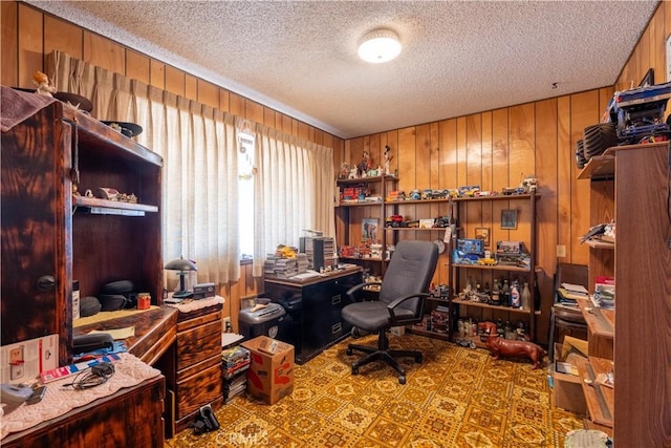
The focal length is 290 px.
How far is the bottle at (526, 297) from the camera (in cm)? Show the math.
Endpoints: (526, 282), (525, 310)
Physical size ≈ 27.4 cm
Size in the image = √((526 - 525)² + (310 - 282)²) = 28 px
Distance = focal length × physical size / size in the image = 290 × 27.4 / 28 = 283.8 cm
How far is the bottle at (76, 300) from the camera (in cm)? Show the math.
Endpoints: (76, 280), (76, 320)
Physical size ≈ 20.1 cm
Size in the image = 320 - 280 = 40 px
Distance = focal length × physical size / size in the image = 290 × 20.1 / 40 = 145.7 cm
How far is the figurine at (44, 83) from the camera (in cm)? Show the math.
Endpoints: (36, 71), (51, 96)
Physical size ≈ 12.7 cm
Size in the image = √((51 - 36)² + (96 - 71)²) = 29 px
Distance = focal length × physical size / size in the image = 290 × 12.7 / 29 = 127.0 cm
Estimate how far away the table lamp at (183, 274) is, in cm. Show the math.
Endpoints: (182, 256), (182, 298)
Physical size ≈ 28.4 cm
Size in the image = 298 - 256 = 42 px
Distance = focal length × physical size / size in the image = 290 × 28.4 / 42 = 196.1 cm
